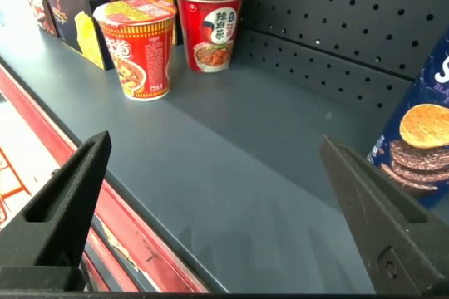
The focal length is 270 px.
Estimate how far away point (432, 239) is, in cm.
7.1
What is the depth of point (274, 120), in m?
0.32
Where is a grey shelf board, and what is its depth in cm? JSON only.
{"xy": [216, 169], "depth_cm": 26.6}
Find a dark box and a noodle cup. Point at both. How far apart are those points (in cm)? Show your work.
Dark box: at (77, 26), depth ≈ 42.1 cm
Noodle cup: at (209, 16), depth ≈ 35.5 cm
Difference across the image ≈ 20.1 cm
Depth difference = 42.1 - 35.5 = 6.6 cm
Total distance = √(difference across the image² + depth difference²) = √(20.1² + 6.6²) = 21.2 cm
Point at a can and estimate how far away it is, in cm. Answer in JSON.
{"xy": [417, 153], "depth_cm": 20.5}
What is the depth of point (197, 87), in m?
0.37
